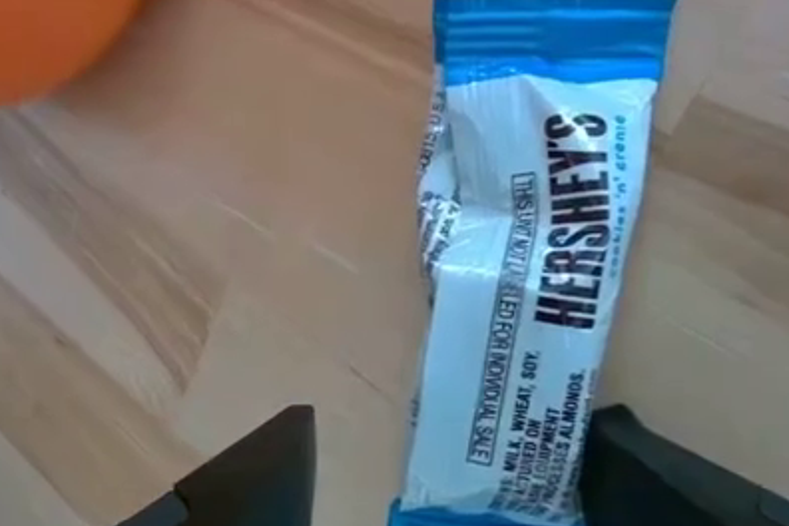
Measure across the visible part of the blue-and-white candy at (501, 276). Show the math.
Actual size ≈ 2.6 cm
Edges: (426, 267), (619, 291)
Size in pixels = sqrt((619 - 426)^2 + (291 - 267)^2) = 194 px
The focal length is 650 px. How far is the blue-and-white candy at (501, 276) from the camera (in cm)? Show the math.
Depth = focal length * actual size / size in pixels = 650 * 2.6 / 194 = 8.7 cm
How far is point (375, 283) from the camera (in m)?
0.113
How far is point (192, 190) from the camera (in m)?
0.130
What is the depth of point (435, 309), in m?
0.090
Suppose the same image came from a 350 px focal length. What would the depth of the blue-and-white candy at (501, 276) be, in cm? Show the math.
Depth = focal length * actual size / size in pixels = 350 * 2.6 / 194 = 4.7 cm
